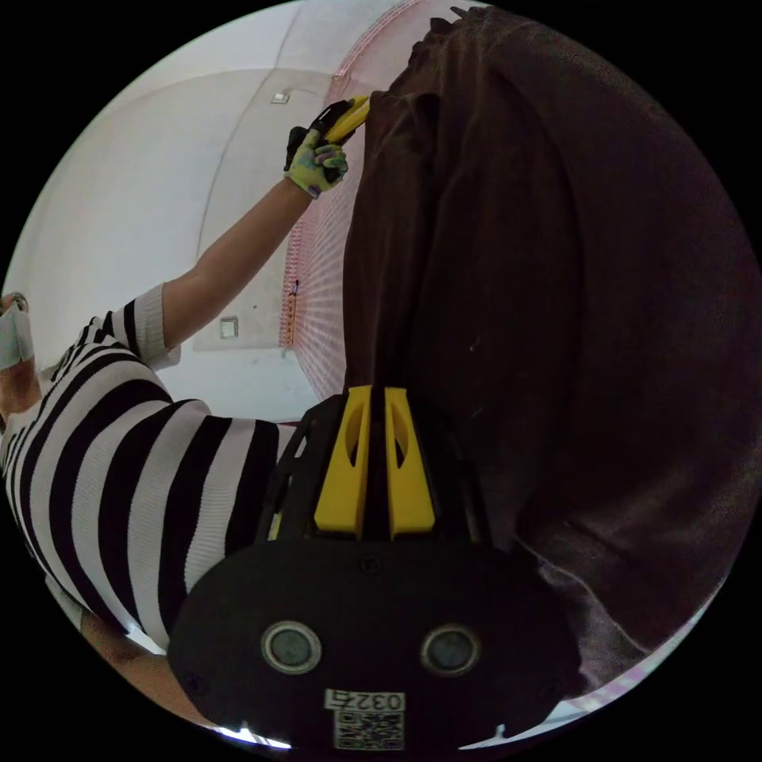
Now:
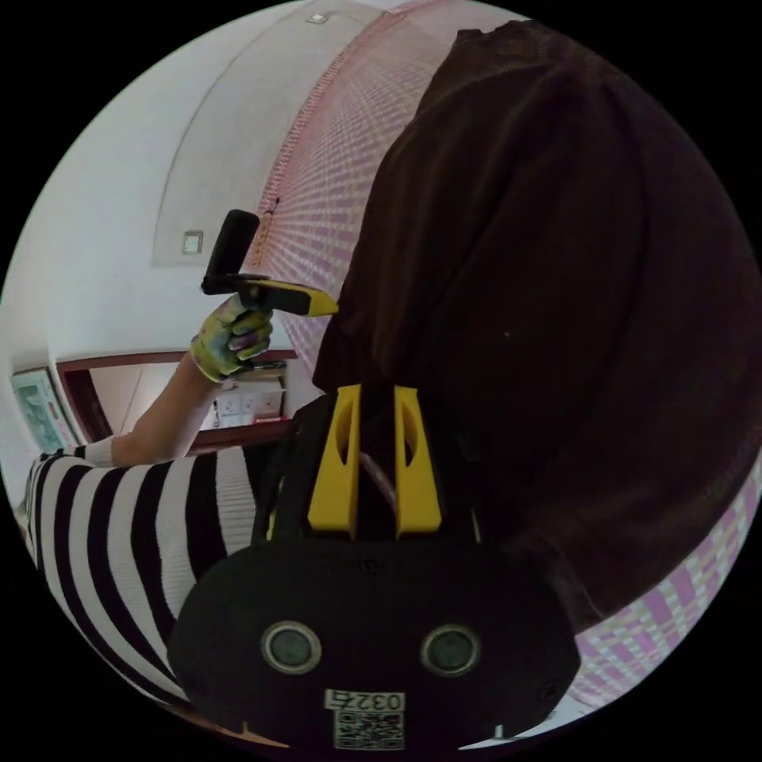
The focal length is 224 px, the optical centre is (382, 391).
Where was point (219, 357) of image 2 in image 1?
moved
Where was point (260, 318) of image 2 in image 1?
moved
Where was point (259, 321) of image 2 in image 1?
moved
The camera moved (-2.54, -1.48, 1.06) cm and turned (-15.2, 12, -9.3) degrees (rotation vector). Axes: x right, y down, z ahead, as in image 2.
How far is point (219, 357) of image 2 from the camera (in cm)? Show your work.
In image 1: it moved, so can't triangulate
Depth by eye ≈ 22.8 cm
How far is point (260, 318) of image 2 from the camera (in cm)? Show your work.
In image 1: it moved, so can't triangulate
Depth by eye ≈ 22.3 cm
